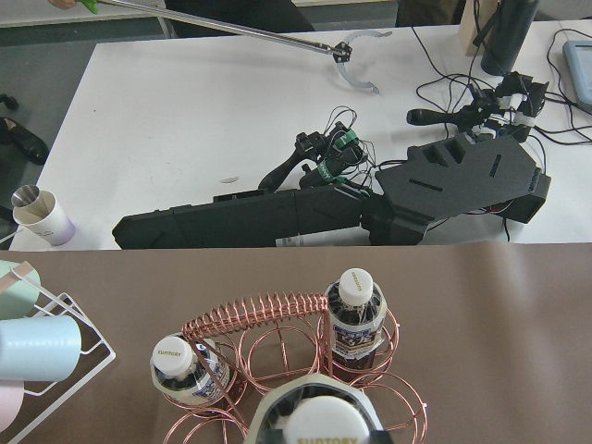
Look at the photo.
Operator: In three-dimensional space, how far apart are point (x=302, y=300) and point (x=387, y=178)?
1) 17.9in 2) 12.3in
Robot: 1) 17.9in
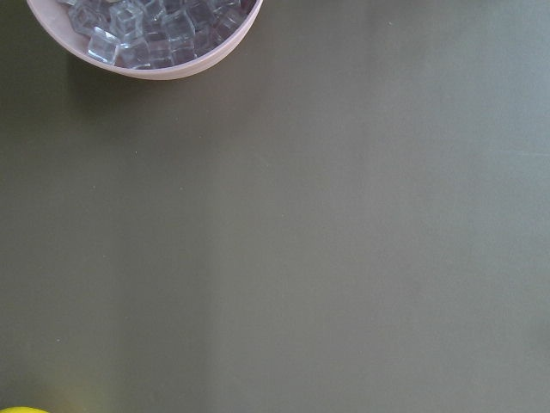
Operator: In three-dimensional space, how far apart are point (x=401, y=56) and point (x=27, y=154)?
1) 53.9in 2) 100.9in 3) 28.8in 4) 15.4in
Robot: 4) 15.4in
